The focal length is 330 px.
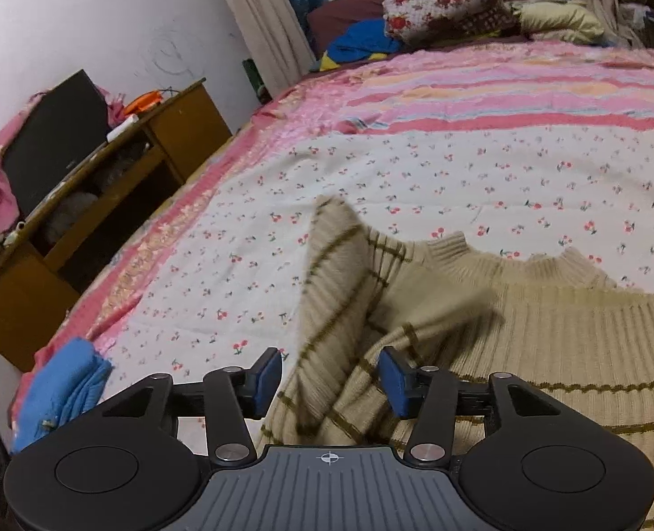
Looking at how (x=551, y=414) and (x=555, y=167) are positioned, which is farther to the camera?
(x=555, y=167)

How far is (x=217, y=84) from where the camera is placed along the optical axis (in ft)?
6.351

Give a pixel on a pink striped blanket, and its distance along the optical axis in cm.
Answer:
[509,96], 47.5 cm

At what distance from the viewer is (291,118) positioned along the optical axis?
2.728 ft

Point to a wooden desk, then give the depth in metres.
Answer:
[106,207], 0.994 metres

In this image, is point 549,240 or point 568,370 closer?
point 568,370

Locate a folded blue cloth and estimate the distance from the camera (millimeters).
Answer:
(63,389), 327 millimeters

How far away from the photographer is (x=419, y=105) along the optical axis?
568 millimetres

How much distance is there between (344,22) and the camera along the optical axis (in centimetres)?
165.1

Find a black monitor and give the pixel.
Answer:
[48,144]

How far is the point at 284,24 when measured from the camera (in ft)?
5.764

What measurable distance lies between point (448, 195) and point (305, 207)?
183 millimetres

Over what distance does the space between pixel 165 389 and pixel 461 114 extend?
563 millimetres

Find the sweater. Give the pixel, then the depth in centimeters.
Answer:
(575, 346), 17.1 centimeters

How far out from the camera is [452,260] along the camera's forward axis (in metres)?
0.274

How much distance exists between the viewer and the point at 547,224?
0.880 feet

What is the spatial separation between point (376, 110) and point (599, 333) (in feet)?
1.929

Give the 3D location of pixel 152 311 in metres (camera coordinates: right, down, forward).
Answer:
(-0.258, 0.066, 0.441)

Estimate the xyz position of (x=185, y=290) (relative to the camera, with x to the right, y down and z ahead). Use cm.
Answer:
(-19.7, 3.4, 43.3)

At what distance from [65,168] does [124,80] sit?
0.674 meters

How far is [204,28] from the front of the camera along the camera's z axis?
172.8cm

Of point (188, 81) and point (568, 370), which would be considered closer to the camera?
point (568, 370)
